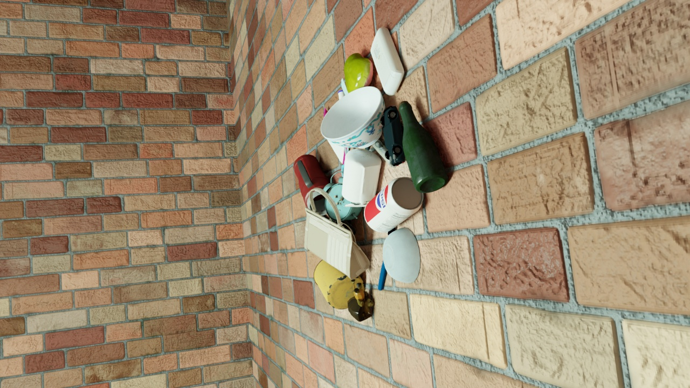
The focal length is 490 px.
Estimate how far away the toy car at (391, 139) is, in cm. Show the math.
Opposite edges: (390, 106), (396, 165)
Real size across the view ≈ 11.3 cm
Apparent size = √((396 - 390)² + (165 - 106)²) = 59 px
Depth = focal length × real size / apparent size = 490 × 11.3 / 59 = 93.8 cm
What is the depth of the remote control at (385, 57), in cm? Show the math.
Opposite edges: (376, 32), (397, 90)
Real size across the view ≈ 12.1 cm
Apparent size = √((397 - 376)² + (90 - 32)²) = 62 px
Depth = focal length × real size / apparent size = 490 × 12.1 / 62 = 95.6 cm
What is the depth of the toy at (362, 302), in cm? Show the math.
Opposite edges: (351, 280), (371, 316)
Real size across the view ≈ 9.4 cm
Apparent size = √((371 - 351)² + (316 - 280)²) = 41 px
Depth = focal length × real size / apparent size = 490 × 9.4 / 41 = 112.3 cm
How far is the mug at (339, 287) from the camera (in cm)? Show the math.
Opposite edges: (314, 269), (364, 291)
Real size across the view ≈ 12.9 cm
Apparent size = √((364 - 314)² + (291 - 269)²) = 55 px
Depth = focal length × real size / apparent size = 490 × 12.9 / 55 = 114.9 cm
